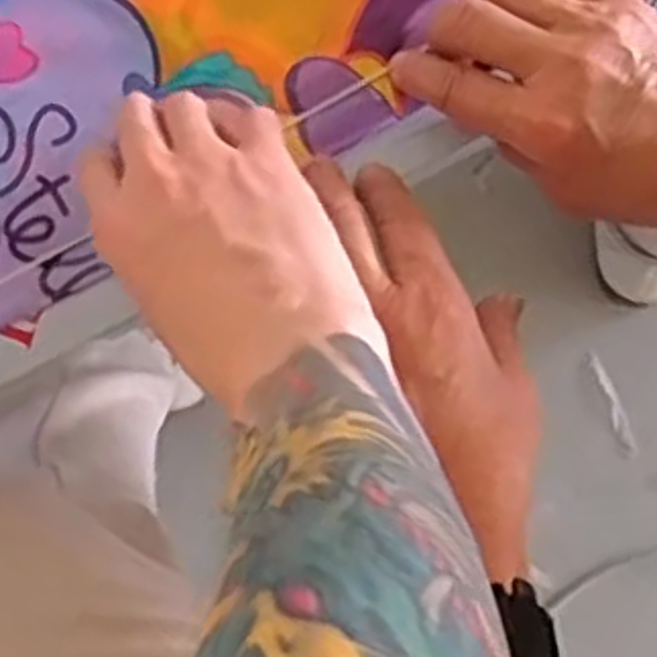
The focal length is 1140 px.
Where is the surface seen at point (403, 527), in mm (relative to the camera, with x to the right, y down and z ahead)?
(16, 41, 249)

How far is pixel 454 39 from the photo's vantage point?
1.461 feet

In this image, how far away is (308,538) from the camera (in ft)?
0.808

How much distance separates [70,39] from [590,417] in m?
0.579

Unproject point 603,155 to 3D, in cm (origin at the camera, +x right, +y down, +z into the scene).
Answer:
(10.4, -6.6, 43.1)

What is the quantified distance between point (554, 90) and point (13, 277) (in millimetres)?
236

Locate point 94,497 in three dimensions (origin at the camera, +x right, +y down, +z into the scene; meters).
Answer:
(-0.108, 0.076, 0.543)

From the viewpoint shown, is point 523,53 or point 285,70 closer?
point 523,53

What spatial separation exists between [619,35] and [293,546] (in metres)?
0.269

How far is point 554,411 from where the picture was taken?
929mm

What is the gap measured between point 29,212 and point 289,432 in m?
0.235

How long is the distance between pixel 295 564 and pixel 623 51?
27.0 centimetres

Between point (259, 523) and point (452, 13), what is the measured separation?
247mm

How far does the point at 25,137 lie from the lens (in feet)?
1.607

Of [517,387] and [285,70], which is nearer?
[517,387]

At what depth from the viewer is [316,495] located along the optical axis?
0.855 feet

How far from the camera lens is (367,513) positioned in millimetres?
250

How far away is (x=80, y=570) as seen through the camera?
1.552ft

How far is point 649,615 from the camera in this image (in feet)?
2.930

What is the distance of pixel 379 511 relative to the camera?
252mm
